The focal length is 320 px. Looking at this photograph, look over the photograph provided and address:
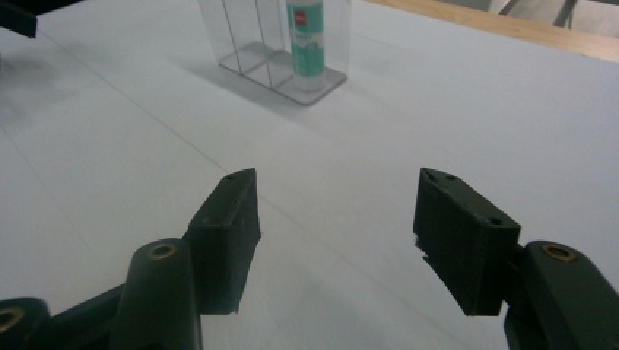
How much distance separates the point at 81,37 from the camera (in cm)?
38.6

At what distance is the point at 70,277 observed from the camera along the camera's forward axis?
17.5 cm

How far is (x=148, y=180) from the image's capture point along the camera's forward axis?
221 mm

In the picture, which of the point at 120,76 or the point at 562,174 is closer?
the point at 562,174

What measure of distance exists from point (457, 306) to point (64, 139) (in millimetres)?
305

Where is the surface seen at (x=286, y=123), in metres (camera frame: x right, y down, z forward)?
(-0.017, -0.041, 0.251)

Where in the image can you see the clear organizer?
(251, 56)

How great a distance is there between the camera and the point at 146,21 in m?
0.407

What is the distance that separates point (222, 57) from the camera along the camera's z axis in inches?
11.99

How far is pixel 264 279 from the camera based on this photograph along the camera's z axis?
16.7cm

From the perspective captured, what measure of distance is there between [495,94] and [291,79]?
0.168m

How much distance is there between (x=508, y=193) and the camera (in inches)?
7.62

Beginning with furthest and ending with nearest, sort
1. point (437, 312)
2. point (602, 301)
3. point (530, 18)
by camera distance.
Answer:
point (530, 18)
point (437, 312)
point (602, 301)

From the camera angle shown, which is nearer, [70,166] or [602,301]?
[602,301]

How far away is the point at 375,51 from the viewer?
1.035 ft

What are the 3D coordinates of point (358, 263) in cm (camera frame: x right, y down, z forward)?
(2.6, 4.8, 17.0)

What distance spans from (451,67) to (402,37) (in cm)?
7.3

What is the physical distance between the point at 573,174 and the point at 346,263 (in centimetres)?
15.8
